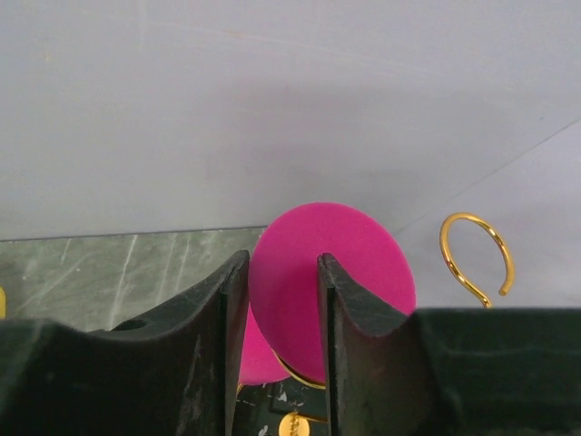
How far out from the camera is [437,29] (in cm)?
22.2

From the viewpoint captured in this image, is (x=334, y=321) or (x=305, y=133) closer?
(x=334, y=321)

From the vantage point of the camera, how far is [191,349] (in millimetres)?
71

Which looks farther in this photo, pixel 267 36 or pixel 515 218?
pixel 515 218

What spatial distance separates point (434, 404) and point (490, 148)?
0.380 metres

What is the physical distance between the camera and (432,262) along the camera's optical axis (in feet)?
1.613

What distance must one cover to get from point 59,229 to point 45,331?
421mm

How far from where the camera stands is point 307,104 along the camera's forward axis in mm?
272

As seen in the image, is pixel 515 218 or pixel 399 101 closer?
pixel 399 101

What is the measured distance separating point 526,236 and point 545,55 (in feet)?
0.625

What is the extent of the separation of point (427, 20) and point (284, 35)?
87 mm

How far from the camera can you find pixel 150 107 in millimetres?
245

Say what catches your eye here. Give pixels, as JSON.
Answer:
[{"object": "empty gold ring", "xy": [472, 253]}, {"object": "pink wine glass", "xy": [349, 262]}]

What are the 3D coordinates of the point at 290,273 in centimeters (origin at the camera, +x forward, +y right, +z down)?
(14.0, -0.2, 2.3)

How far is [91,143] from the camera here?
266 millimetres

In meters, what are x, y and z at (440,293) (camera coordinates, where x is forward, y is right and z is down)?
(0.479, 0.193, 0.106)

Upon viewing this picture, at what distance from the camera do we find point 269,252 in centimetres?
14.3

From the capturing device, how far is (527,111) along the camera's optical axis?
0.309 metres
